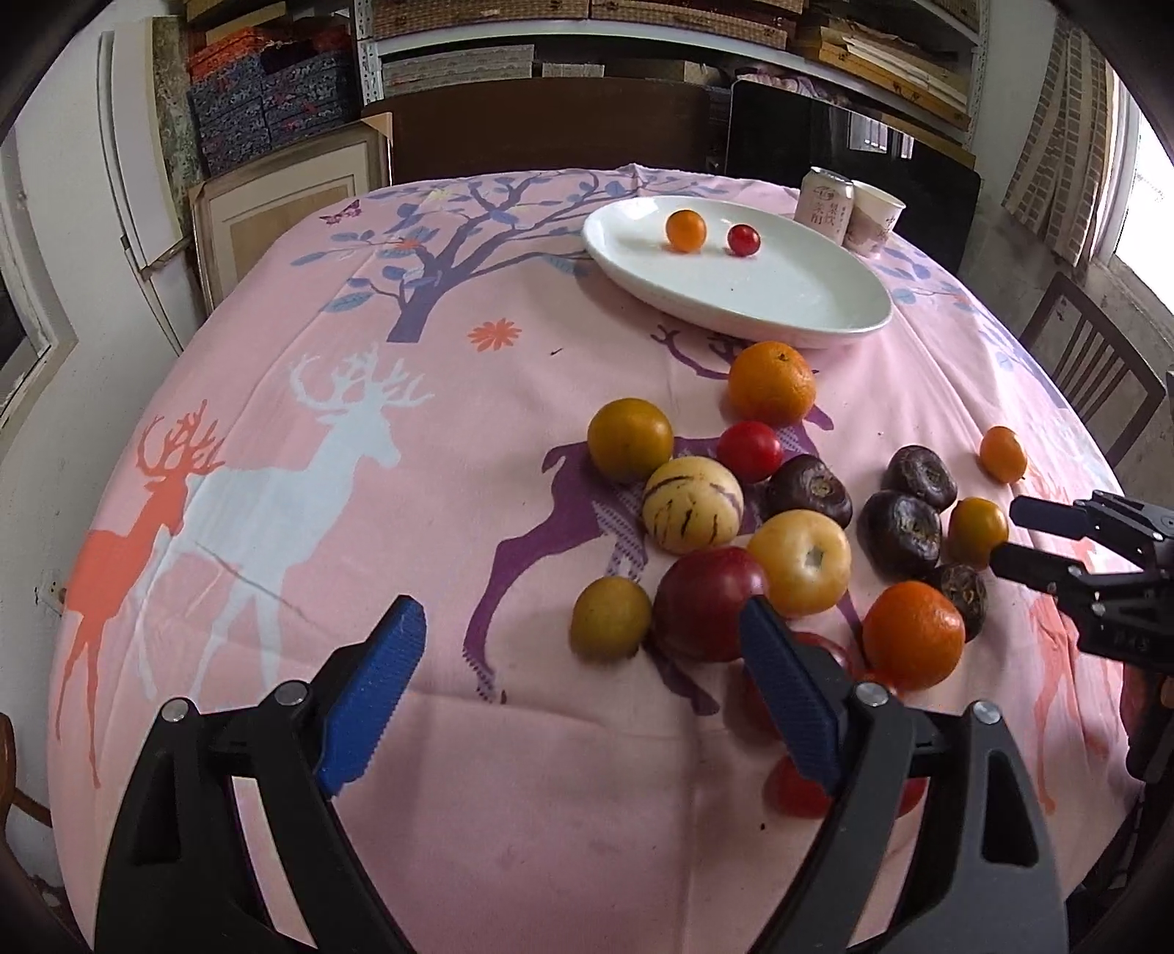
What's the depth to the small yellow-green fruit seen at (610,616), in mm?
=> 143
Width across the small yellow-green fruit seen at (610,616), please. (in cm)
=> 2.6
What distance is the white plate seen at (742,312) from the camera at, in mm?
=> 231
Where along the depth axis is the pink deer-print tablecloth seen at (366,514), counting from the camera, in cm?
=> 18.7
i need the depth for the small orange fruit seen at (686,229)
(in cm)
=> 33.1
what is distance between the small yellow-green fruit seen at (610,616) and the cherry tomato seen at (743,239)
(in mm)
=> 354
